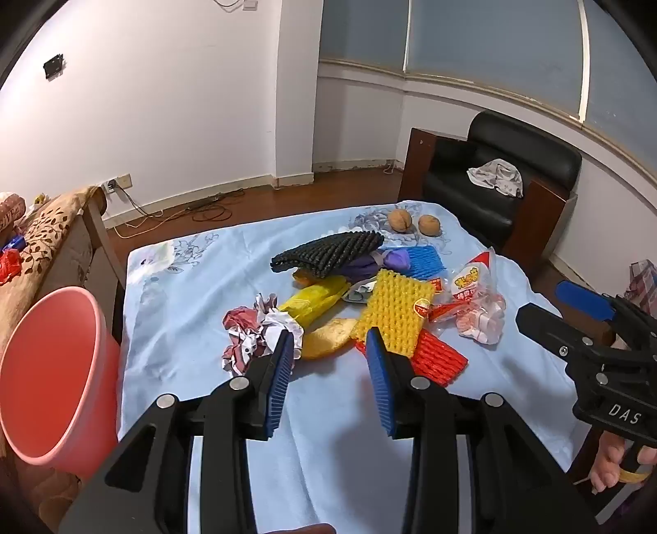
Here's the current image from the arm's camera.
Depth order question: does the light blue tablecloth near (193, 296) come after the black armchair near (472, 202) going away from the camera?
no
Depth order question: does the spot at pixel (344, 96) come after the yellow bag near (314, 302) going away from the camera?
yes
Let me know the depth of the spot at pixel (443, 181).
43.9 inches
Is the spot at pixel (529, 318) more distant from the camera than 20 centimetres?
no
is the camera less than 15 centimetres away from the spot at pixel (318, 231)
no
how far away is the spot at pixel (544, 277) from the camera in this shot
42.4 inches
